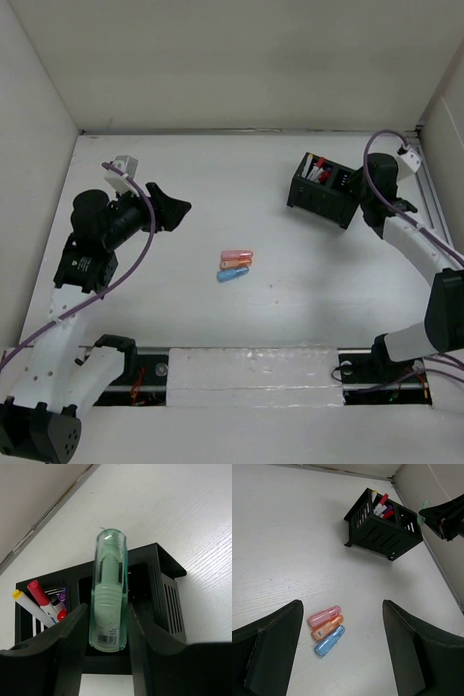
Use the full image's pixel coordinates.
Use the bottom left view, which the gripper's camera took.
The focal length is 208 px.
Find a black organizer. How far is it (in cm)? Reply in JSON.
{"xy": [166, 594], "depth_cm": 18.2}
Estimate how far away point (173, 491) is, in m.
0.316
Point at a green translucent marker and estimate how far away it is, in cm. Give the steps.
Location: (109, 574)
Edges: (107, 652), (110, 528)
Size in pixels = sqrt((110 - 107)^2 + (652 - 528)^2) = 124 px
Physical size: about 8.5 cm
Distance from the camera = focal length * physical size / size in pixels = 208 * 8.5 / 124 = 14.3 cm
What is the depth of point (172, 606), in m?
0.199
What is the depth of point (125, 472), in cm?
36.6
